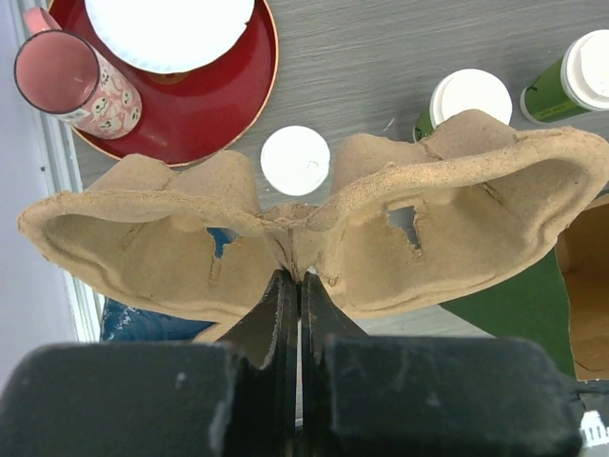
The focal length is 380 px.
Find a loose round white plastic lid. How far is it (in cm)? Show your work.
Location: (296, 160)
Endpoints: (295, 126), (295, 195)
Apparent span = 195 − 126 = 69 px
Actual span ≈ 9.0 cm
Depth = focal length × actual span / apparent span = 380 × 9.0 / 69 = 49.6 cm
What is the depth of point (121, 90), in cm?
43.0
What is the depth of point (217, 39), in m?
0.47
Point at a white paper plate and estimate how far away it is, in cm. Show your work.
Location: (166, 29)
Endpoints: (98, 37), (239, 37)
Apparent span = 239 − 98 = 141 px
Actual span ≈ 17.2 cm
Depth = focal length × actual span / apparent span = 380 × 17.2 / 141 = 46.4 cm
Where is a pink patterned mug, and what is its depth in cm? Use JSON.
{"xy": [71, 80], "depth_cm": 38.3}
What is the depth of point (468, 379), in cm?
3.2
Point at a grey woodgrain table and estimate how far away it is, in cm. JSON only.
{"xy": [400, 57], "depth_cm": 51.8}
